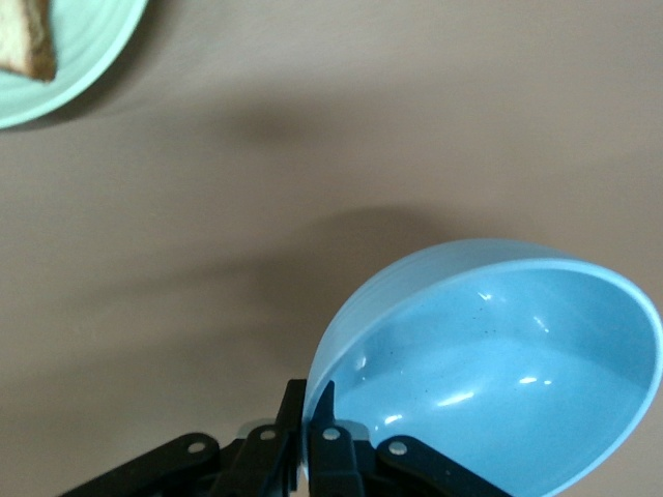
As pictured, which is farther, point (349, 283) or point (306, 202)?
point (349, 283)

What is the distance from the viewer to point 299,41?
192 millimetres

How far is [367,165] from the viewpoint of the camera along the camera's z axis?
219 mm

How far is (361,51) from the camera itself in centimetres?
19.6

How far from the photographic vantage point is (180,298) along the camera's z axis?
24.1cm

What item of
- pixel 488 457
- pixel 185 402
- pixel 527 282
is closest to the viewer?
pixel 527 282

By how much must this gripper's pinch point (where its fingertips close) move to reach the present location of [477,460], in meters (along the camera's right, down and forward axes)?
(0.075, 0.032, 0.016)

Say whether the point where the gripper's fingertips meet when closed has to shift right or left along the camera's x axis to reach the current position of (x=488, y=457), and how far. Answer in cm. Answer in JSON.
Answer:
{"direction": "right", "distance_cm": 7.9}

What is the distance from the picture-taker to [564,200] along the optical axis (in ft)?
0.794

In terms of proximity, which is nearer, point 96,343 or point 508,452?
point 508,452

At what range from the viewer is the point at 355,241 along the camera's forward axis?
0.774 feet

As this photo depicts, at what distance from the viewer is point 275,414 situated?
287 mm

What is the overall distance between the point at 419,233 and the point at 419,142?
2.09 inches

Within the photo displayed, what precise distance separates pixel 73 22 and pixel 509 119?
0.706 ft

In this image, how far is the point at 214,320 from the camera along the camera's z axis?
0.249 m

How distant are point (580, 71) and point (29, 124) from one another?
0.926 ft

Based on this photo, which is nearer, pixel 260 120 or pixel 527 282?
pixel 527 282

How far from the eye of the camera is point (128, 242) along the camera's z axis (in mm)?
224

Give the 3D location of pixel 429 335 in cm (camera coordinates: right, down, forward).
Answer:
(4.3, 3.8, 18.2)

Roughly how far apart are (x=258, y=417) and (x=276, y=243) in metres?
0.137

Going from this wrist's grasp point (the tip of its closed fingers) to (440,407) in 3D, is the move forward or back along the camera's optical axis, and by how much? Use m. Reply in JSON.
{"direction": "forward", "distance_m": 0.025}

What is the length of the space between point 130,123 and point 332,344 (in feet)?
0.500

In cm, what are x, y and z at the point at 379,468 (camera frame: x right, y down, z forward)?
(1.2, 5.8, 10.7)

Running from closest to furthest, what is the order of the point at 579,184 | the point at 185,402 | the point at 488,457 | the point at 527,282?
1. the point at 527,282
2. the point at 488,457
3. the point at 579,184
4. the point at 185,402

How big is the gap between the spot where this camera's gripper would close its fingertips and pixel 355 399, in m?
0.027

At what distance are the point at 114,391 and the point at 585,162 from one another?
33.0 centimetres

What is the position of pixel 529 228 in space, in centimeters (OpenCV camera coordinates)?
(12.1, -1.5, 24.8)
